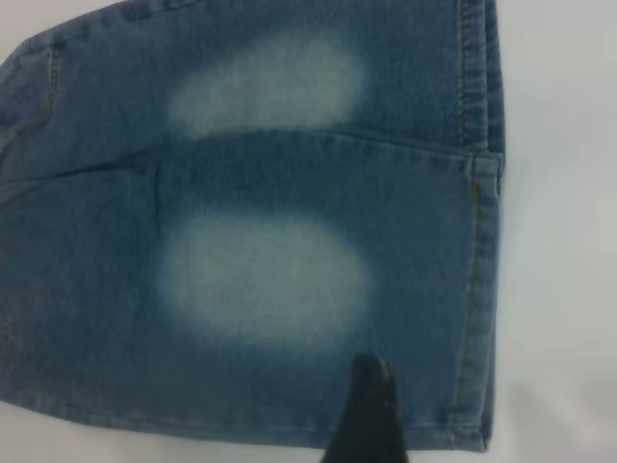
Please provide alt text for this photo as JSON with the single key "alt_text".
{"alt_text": "Blue denim garment with two faded patches lying on a white surface, with a blurry dark object at the bottom edge."}
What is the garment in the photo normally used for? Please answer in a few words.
Covering the lower body
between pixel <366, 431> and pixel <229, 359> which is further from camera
pixel <229, 359>
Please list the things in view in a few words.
Blue denim garment, white surface, blurry dark object
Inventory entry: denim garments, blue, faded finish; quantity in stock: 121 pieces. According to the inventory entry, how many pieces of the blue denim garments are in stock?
The inventory entry records 121 pieces in stock.
